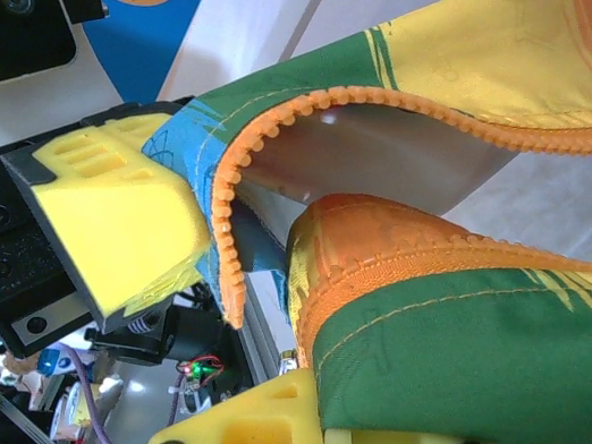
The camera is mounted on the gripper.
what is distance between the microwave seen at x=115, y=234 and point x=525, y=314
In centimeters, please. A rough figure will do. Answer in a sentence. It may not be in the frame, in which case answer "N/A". N/A
In this photo, does the zipper seen at x=409, y=270 lie less than 6.3 centimetres from the point the shot was taken from? It may not be in the frame, in which case answer "N/A". nope
So how far away from us is point x=212, y=139 in this picture (centimeters)? A rough figure will do. Answer in a sentence. The image puts point x=212, y=139 at a depth of 9 centimetres.
What's the depth to point x=103, y=82 (centimeters)? A rough figure will do. Answer in a sentence. Looking through the camera, point x=103, y=82 is about 16 centimetres away.
